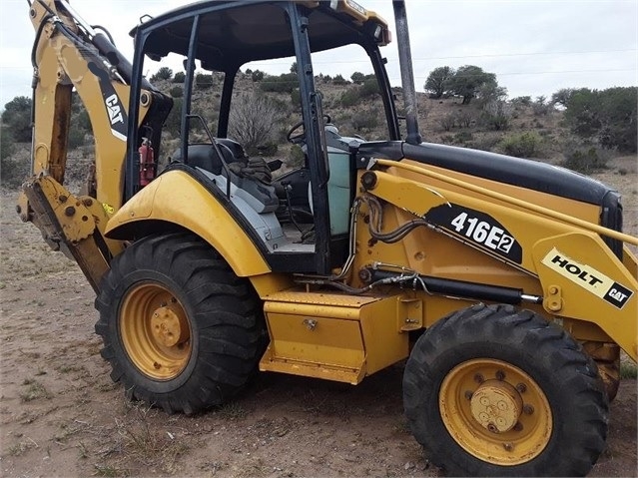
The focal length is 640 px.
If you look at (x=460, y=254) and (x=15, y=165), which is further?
(x=15, y=165)

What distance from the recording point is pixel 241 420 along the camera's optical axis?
4270 millimetres

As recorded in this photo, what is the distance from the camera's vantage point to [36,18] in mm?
5793

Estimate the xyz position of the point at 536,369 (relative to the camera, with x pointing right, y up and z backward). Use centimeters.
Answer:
(106, -64, -311)

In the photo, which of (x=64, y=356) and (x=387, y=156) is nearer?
(x=387, y=156)

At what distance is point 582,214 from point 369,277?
1.31 m

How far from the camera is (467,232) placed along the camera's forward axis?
3.64 meters

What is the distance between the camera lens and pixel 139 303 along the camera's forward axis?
4.73 metres

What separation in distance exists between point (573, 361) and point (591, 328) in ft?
1.69

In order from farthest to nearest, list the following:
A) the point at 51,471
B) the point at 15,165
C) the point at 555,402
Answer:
the point at 15,165, the point at 51,471, the point at 555,402

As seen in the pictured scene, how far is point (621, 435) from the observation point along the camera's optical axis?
12.3ft

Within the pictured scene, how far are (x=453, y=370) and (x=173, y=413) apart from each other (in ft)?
6.96

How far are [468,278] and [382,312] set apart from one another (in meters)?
0.55

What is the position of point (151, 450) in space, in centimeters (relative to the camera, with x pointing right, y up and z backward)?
(-102, -129, -387)

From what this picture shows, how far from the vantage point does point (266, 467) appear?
143 inches

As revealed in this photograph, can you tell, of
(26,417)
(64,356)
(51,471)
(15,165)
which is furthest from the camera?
(15,165)

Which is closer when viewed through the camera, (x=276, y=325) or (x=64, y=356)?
(x=276, y=325)

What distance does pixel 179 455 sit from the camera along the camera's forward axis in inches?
152

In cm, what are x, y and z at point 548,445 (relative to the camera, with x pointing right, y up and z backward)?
(111, -100, -308)

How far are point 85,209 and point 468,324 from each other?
358 cm

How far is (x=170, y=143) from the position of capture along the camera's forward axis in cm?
962

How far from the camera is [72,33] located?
18.5 feet

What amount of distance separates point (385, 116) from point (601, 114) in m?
26.0
